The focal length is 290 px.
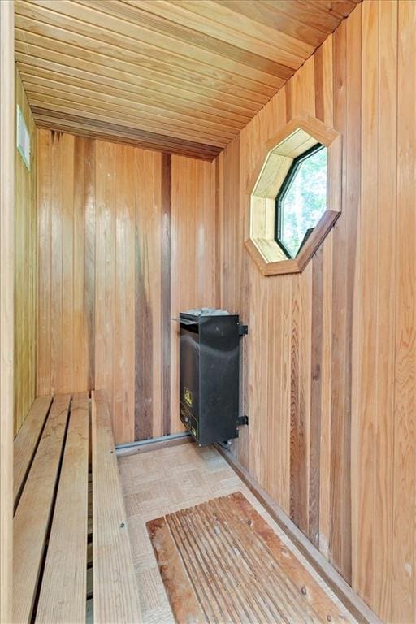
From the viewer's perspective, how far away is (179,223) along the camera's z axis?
2.61 metres

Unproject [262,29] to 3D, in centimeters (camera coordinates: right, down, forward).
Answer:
(25, -130, 133)

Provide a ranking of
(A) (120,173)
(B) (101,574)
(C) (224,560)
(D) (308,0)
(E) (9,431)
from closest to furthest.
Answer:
(E) (9,431) < (B) (101,574) < (D) (308,0) < (C) (224,560) < (A) (120,173)

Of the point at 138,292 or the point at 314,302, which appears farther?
the point at 138,292

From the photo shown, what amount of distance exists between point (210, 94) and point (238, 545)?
8.40ft

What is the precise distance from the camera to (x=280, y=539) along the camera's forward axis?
1.54 metres

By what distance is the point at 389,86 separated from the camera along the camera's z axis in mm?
1114

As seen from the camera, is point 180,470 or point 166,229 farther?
point 166,229

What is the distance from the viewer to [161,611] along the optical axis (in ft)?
3.87

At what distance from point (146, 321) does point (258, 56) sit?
1.91 m

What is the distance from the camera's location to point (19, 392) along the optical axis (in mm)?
1700

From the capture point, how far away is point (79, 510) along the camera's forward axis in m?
1.15

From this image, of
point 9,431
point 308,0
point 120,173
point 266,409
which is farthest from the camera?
point 120,173

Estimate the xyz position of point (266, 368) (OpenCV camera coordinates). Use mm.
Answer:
(387, 371, 1898)

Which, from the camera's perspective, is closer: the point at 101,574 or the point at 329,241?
the point at 101,574

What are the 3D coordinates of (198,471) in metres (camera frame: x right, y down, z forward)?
(-0.07, 1.19, 2.14)

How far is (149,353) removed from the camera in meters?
2.52

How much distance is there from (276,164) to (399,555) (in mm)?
2094

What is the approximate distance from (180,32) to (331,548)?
2.54 metres

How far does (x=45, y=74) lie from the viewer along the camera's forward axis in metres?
1.61

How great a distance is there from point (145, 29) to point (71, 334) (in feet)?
6.32

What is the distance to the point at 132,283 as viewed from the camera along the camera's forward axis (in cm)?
245

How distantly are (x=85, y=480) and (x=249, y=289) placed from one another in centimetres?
149
